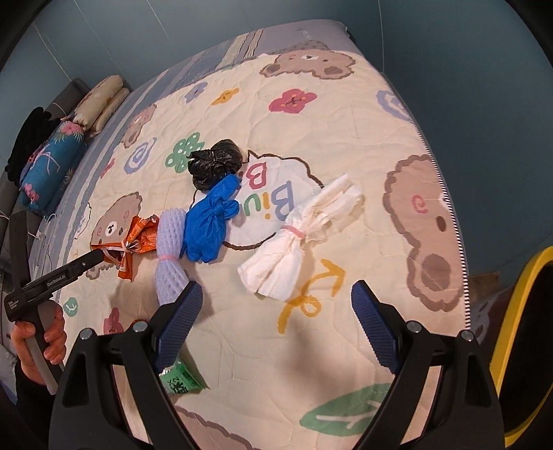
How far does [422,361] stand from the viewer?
0.169ft

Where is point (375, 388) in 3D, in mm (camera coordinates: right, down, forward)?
(88, 146, 133)

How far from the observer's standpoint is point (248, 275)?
0.20m

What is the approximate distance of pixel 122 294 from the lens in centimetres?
28.4

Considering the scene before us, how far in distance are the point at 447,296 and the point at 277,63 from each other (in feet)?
1.84

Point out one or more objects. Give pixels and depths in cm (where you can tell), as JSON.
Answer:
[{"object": "orange wrapper", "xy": [135, 239], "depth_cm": 28.4}, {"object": "green wrapper", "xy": [180, 377], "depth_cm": 17.3}, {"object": "yellow-rimmed bin", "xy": [518, 329]}]

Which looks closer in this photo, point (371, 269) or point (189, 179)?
point (371, 269)

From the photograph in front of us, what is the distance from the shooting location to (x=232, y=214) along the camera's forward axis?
254 mm

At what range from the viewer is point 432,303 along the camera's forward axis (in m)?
0.15

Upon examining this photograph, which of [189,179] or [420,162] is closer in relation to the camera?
[420,162]

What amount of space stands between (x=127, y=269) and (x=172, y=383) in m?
0.20

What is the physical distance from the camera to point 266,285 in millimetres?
195

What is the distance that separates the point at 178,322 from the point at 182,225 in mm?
203

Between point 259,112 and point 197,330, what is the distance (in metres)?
0.36

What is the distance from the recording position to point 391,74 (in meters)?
1.01

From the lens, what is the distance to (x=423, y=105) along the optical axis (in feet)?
2.42

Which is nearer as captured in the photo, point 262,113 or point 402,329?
point 402,329

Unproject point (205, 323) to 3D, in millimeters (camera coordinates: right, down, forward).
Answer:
(-84, 114, 221)
